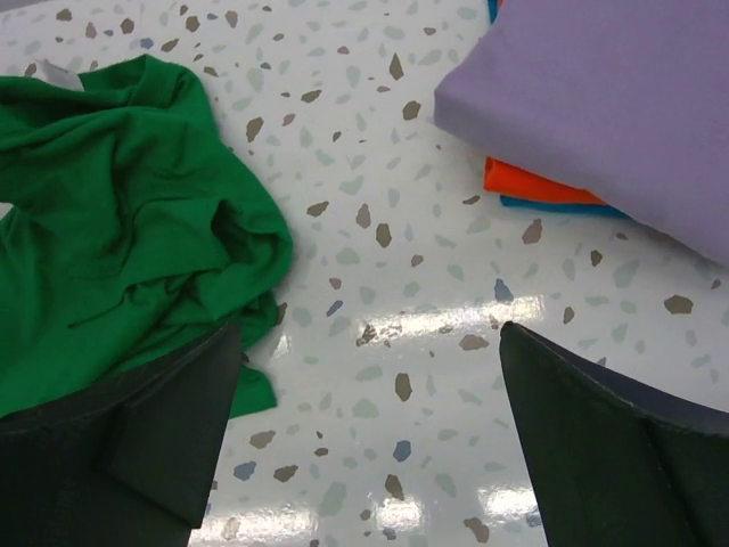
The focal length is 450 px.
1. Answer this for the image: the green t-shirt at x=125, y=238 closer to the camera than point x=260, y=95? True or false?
true
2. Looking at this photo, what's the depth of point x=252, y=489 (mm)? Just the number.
334
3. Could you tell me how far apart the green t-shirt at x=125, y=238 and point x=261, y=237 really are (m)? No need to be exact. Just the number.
0.10
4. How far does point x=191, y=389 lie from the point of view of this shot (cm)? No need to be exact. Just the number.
11
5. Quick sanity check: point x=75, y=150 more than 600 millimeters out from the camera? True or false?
false
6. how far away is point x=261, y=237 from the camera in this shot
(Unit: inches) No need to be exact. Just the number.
14
